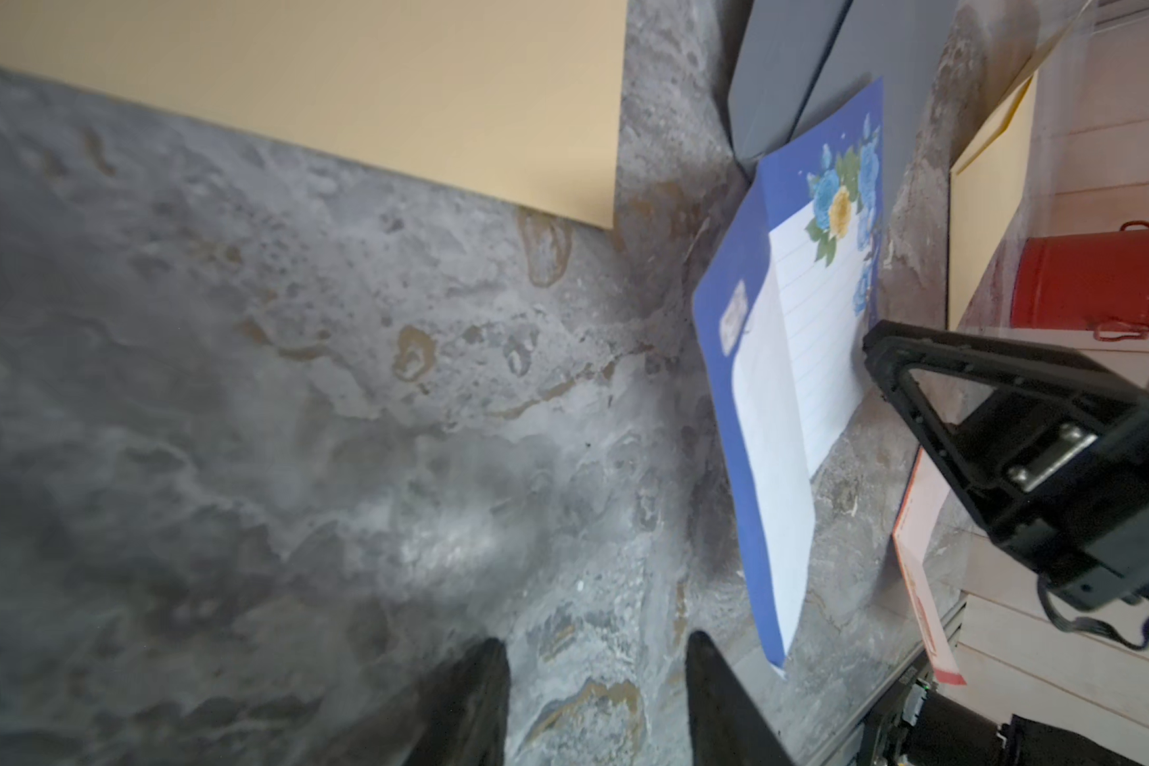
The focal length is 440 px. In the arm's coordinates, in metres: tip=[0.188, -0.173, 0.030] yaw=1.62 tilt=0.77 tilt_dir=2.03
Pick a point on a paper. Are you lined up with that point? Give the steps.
Paper: at (783, 308)
Going straight down, the gripper lands at: (555, 616)
Gap right in the picture ~ 0.092 m
Gap up in the picture ~ 0.070 m
Picture right, in the arm's axes = (cos(yaw), sin(yaw)) = (cos(1.62), sin(1.62)) = (-0.049, 0.999)
Picture up, in the arm's axes = (-sin(yaw), cos(yaw)) = (-0.999, -0.049)
Move = gap right * picture right + gap up * picture up = 0.092 * (-0.049, 0.999) + 0.070 * (-0.999, -0.049) = (-0.074, 0.088) m
Target = tip + move = (0.188, -0.173) + (-0.074, 0.088) = (0.114, -0.085) m
Length of the move = sqrt((-0.074)**2 + 0.088**2) = 0.115 m
Lined up (within 0.02 m)? 0.115 >= 0.02, so no
